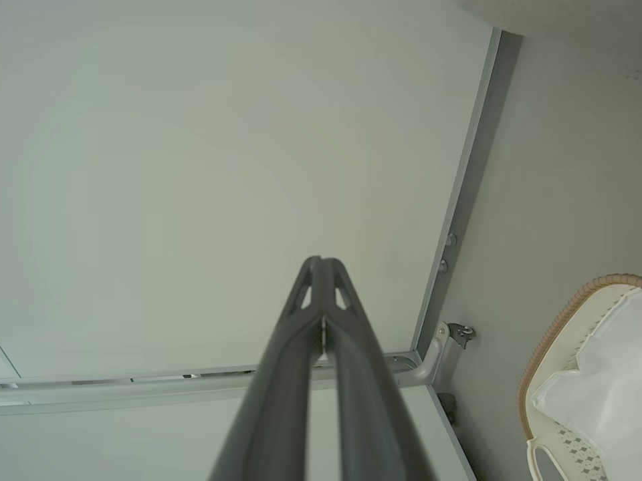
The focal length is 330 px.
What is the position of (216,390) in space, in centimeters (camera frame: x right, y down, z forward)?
(-27.0, 38.9, 84.1)

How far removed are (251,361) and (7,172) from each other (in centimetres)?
71.4

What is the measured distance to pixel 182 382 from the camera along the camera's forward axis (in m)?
0.841

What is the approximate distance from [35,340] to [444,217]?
3.500 ft

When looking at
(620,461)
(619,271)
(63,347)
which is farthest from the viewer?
(63,347)

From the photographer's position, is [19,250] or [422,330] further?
[422,330]

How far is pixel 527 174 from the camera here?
0.639 metres

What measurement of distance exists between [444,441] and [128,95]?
99.2 centimetres

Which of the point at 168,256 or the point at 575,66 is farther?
the point at 168,256

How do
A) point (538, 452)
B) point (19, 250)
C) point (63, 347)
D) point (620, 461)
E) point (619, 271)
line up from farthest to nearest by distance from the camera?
point (63, 347), point (19, 250), point (538, 452), point (619, 271), point (620, 461)

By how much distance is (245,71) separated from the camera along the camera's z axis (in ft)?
1.913

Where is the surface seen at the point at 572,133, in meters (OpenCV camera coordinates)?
(0.412, -0.175, 0.536)

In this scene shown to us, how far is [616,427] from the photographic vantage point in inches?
16.22

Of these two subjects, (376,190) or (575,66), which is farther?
(376,190)

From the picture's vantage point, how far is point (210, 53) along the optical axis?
56.2cm

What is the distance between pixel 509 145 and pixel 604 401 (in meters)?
0.484

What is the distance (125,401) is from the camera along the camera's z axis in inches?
31.16

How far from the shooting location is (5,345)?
0.793m

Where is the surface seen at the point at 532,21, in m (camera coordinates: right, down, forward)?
(0.185, -0.192, 0.282)

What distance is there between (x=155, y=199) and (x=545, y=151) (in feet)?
2.471

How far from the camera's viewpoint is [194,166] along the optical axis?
2.140ft

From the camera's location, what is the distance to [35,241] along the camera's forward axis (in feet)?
2.186

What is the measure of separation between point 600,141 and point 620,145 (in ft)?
0.111
